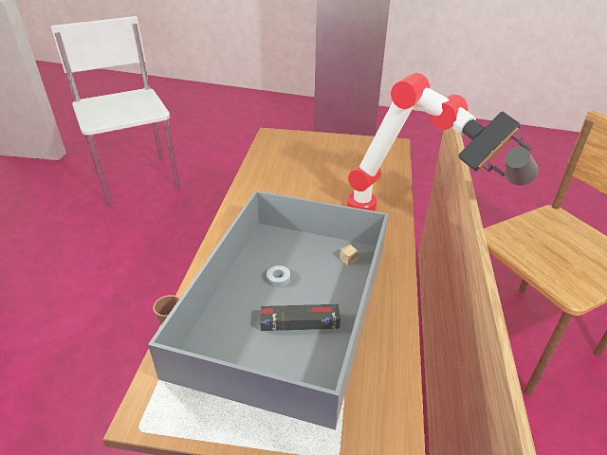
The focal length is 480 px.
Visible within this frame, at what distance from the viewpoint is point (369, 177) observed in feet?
4.781

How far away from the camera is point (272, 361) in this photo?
3.562 feet

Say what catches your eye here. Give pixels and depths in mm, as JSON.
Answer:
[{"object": "cup", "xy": [520, 166], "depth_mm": 1128}, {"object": "block", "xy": [348, 254], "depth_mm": 1325}, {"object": "box", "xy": [300, 317], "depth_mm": 1144}]

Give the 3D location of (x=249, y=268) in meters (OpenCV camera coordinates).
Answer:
(-0.149, 0.115, 1.330)

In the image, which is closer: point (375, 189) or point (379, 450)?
point (379, 450)

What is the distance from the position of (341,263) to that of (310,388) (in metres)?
0.504

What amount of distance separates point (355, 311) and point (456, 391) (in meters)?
0.355

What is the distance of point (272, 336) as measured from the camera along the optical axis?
1.144 meters

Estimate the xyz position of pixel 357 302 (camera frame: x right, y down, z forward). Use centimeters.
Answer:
(13.8, 19.4, 123.1)

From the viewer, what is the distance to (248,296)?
4.089 feet

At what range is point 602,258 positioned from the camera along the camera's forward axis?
5.293 feet

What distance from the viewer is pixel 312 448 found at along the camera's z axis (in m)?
0.929

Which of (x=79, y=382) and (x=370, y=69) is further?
(x=370, y=69)

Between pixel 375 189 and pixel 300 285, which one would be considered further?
pixel 375 189

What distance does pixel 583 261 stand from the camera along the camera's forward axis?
160.1 centimetres

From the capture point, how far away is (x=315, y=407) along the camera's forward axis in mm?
932

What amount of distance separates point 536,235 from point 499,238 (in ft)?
0.456

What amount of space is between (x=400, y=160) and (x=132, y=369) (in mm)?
1281
